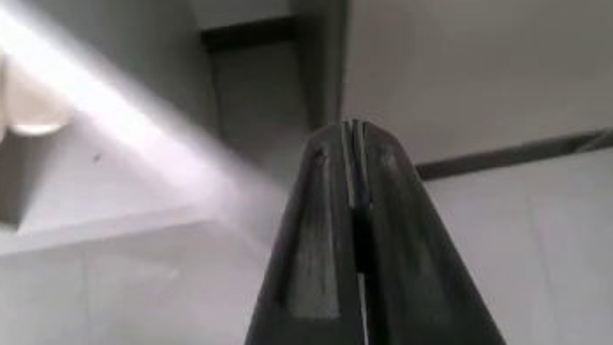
point-to-point distance the surface at (x=525, y=263)–the surface at (x=233, y=278) - 493 millimetres
the surface at (x=16, y=169)/the surface at (x=258, y=118) farther from lens - The surface at (x=258, y=118)
range to the surface at (x=524, y=199) - 988 millimetres
the surface at (x=258, y=118) / the surface at (x=599, y=324) distance - 683 millimetres
the surface at (x=599, y=324) depth value - 958 millimetres
range to the surface at (x=46, y=182) - 854 millimetres
